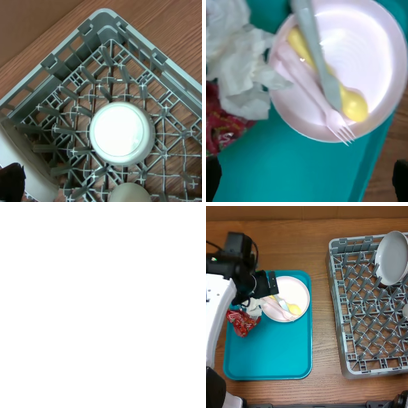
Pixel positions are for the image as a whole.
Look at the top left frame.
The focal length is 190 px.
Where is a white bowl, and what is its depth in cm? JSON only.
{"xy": [121, 133], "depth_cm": 30.0}
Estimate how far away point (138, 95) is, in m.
0.395
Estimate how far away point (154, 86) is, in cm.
39.4
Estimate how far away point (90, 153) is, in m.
0.378
